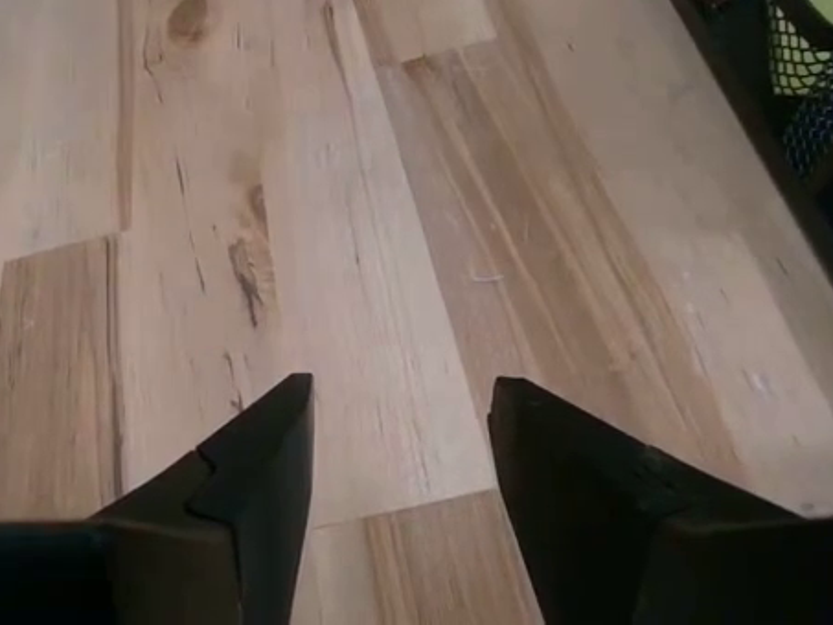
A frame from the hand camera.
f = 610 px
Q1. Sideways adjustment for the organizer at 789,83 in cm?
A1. 11.3 cm right

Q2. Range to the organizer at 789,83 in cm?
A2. about 16.9 cm

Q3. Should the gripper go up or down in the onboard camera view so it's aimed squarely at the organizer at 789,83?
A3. up

